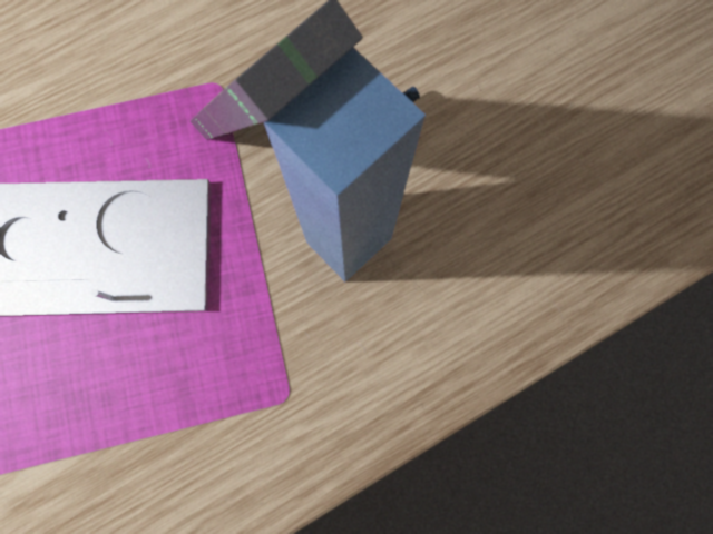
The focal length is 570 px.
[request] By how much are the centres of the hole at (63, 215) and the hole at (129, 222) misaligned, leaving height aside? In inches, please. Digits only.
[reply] 1.7
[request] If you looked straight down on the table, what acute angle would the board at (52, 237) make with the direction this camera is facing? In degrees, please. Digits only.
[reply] 87
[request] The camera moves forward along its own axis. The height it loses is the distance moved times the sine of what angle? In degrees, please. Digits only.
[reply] 79
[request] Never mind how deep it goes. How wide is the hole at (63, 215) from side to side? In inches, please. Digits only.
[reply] 0.3
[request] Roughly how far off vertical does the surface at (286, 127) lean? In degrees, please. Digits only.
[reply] 90
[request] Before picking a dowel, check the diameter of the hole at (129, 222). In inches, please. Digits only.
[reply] 1.7
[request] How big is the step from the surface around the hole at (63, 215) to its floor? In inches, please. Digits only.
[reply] 0.2
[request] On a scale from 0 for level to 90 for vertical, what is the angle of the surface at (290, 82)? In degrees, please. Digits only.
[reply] 29
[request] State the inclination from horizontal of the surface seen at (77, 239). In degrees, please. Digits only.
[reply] 0
